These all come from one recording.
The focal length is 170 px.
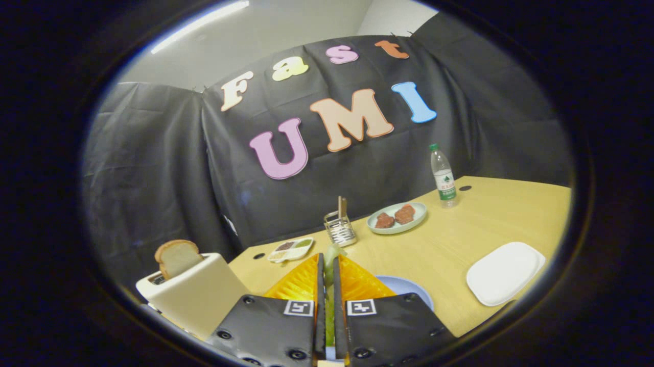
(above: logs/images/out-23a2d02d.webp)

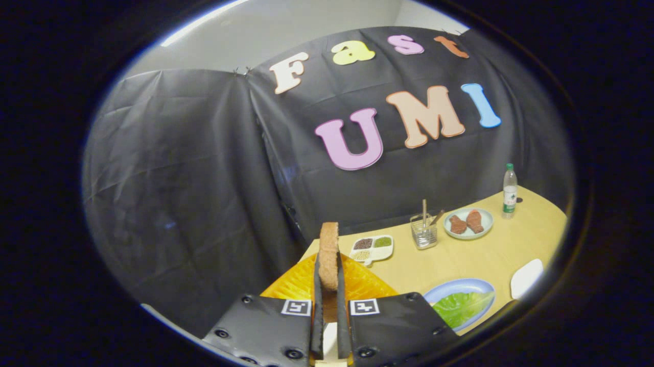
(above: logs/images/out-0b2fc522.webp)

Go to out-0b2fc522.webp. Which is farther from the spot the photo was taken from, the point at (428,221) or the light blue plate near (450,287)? point at (428,221)
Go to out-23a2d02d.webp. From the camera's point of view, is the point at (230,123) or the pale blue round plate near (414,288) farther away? point at (230,123)
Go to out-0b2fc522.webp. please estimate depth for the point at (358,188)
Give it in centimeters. 90.1
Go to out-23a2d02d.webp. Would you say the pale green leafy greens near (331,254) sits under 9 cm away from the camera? no
